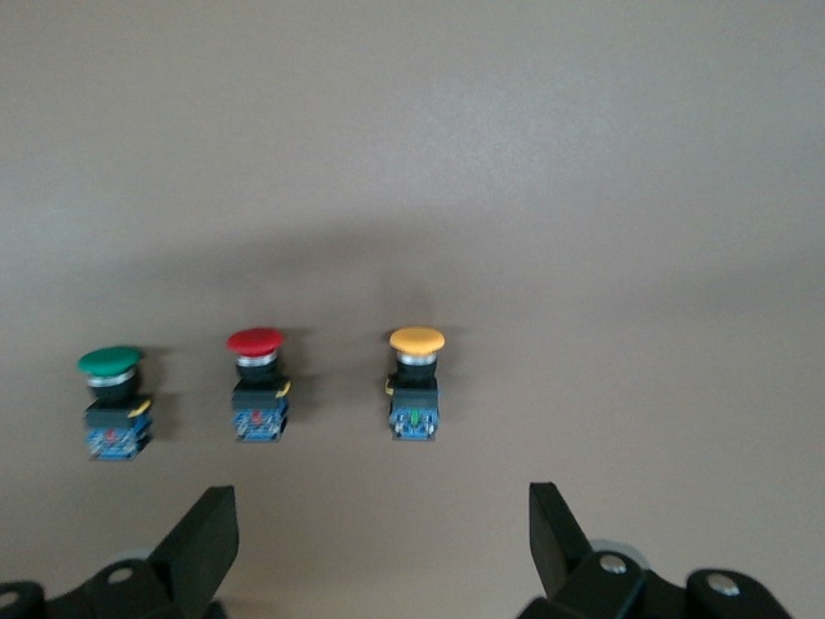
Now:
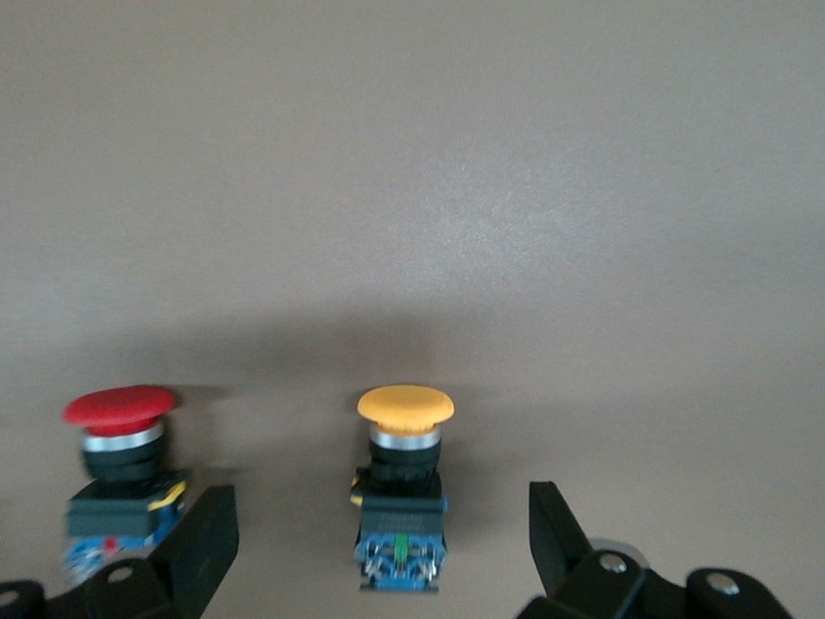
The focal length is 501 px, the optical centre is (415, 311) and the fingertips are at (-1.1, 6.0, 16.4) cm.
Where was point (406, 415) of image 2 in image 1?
[418, 346]
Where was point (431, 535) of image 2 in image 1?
[431, 409]
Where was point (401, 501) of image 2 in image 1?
[414, 391]
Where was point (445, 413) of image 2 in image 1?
[440, 344]
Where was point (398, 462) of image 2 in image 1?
[413, 372]
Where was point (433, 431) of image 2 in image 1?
[433, 354]
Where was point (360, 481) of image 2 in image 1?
[391, 381]
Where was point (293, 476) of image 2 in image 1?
[351, 378]
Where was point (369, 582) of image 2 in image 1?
[397, 435]
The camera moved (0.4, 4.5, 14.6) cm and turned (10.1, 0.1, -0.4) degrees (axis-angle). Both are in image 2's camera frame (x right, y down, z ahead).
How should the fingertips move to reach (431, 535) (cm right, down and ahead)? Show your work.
Same point in image 1: (431, 409)
Lens distortion: small
Without the rotation = (431, 409) rotated by (-10.1, -0.1, 0.4) degrees = (430, 505)
Parallax in y = 505 − 535 = -30 px
Pixels from centre = 505 − 311 = 194 px
Depth = (focal length × move down − pixels from centre × move ahead) / parallax = (501 × 4.5 − 194 × 14.6) / (-30) = (2254.5 − 2832.4) / (-30) = -577.9 / (-30) = 19.3 cm
Right of the camera = (x − centre x) × depth / focal length = (431 − 415) × 19.3 / 501 = 0.6 cm
Down from the camera = (y − centre y) × depth / focal length = (535 − 311) × 19.3 / 501 = 8.6 cm
Offset = (right, down, depth) − fingertips = (0.6, 8.6, 19.3) − (-1.1, 6.0, 16.4) = (1.7, 2.6, 2.9) cm
Between the fingers? no
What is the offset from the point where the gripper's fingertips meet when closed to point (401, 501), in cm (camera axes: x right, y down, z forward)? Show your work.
Same point in image 1: (414, 391)
Lens distortion: small, but there's too little parallax to triangulate reliably
Depth by eye ≈ 19.9 cm
Right of the camera = (x − centre x) × depth / focal length = (401 − 415) × 19.9 / 501 = -0.6 cm
Down from the camera = (y − centre y) × depth / focal length = (501 − 311) × 19.9 / 501 = 7.5 cm
Offset = (right, down, depth) − fingertips = (-0.6, 7.5, 19.9) − (-1.1, 6.0, 16.4) = (0.5, 1.5, 3.5) cm
Between the fingers? no
